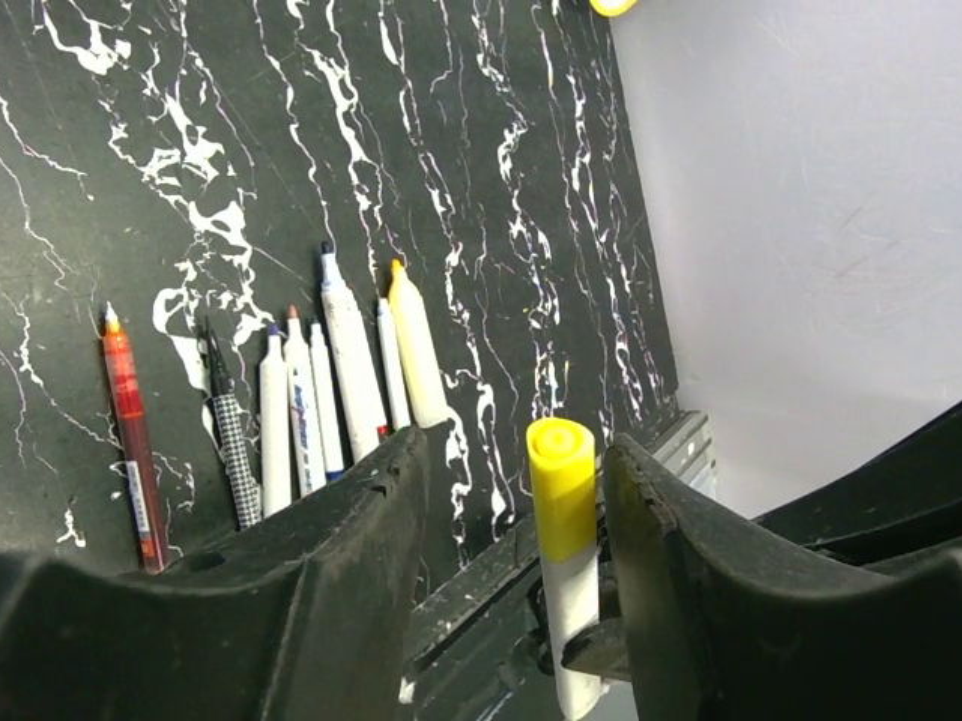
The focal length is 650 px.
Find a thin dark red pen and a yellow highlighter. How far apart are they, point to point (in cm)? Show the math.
Thin dark red pen: pixel (125, 391), depth ≈ 26.2 cm
Yellow highlighter: pixel (559, 443), depth ≈ 12.1 cm
Difference across the image ≈ 16.8 cm
Depth difference = 26.2 - 12.1 = 14.1 cm
Distance = √(difference across the image² + depth difference²) = √(16.8² + 14.1²) = 21.9 cm
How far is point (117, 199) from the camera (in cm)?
27.2
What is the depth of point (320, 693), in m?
0.073
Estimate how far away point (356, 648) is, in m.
0.089
